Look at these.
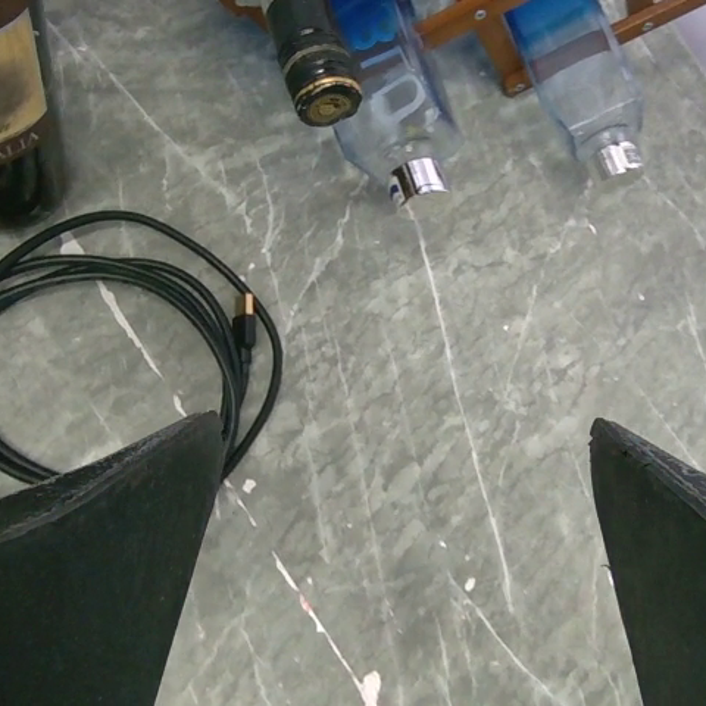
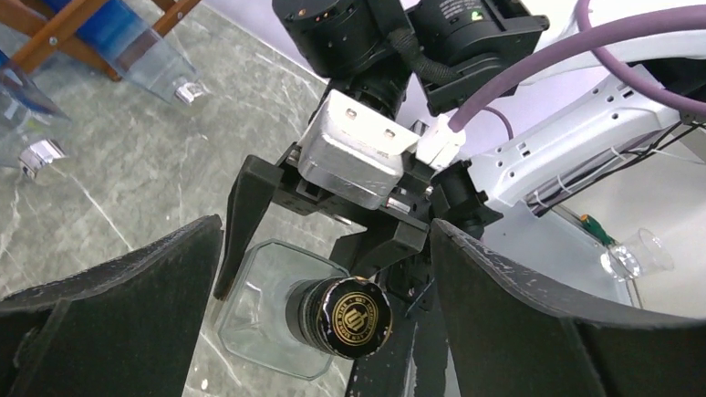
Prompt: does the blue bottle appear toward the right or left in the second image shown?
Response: Left

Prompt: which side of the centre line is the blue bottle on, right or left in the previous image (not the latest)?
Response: Right

